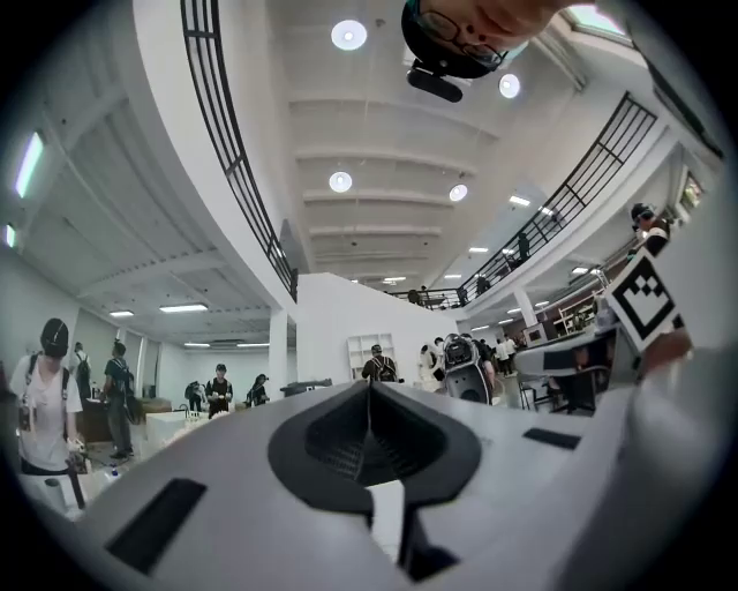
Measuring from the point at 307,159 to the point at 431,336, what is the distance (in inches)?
238.76

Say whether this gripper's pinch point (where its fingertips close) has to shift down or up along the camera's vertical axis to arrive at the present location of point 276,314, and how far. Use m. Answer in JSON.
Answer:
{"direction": "down", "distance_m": 0.316}

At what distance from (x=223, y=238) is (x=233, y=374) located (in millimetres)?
6189

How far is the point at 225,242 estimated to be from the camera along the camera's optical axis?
146.0cm

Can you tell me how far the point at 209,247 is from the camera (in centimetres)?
173.0

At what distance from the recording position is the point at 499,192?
4.59 m

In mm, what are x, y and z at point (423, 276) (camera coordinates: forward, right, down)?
(10358, 3422, -1148)

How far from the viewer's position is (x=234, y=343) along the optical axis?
504.0cm

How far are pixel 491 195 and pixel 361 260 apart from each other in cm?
623.5

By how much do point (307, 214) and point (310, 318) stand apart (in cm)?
407.6

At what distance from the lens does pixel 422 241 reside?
7972 mm

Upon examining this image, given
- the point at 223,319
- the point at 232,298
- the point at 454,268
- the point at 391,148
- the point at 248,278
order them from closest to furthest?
1. the point at 248,278
2. the point at 232,298
3. the point at 223,319
4. the point at 391,148
5. the point at 454,268

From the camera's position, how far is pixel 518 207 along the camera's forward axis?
532.8cm

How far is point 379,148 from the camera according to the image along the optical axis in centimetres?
410.5

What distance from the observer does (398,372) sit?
3663 mm

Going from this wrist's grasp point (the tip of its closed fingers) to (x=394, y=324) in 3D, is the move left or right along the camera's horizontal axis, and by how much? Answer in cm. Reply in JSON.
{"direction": "right", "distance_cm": 65.5}

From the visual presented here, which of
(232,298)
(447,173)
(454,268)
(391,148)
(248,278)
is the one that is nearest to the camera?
(248,278)

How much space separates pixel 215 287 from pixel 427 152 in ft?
21.11

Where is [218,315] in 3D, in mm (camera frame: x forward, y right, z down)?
(3388, -3548, 489)

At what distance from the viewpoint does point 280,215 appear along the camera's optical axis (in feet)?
13.27

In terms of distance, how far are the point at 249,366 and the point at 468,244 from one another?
32.540ft

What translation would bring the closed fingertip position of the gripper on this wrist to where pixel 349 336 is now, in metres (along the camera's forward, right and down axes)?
(3.789, -0.417, 0.891)

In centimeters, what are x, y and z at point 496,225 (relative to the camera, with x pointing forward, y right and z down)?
(625.7, 556.1, -301.3)

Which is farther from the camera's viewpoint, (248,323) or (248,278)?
(248,323)

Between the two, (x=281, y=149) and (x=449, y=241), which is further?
(x=449, y=241)

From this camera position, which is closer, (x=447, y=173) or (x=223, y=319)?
(x=223, y=319)

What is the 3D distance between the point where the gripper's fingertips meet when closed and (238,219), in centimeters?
233.6
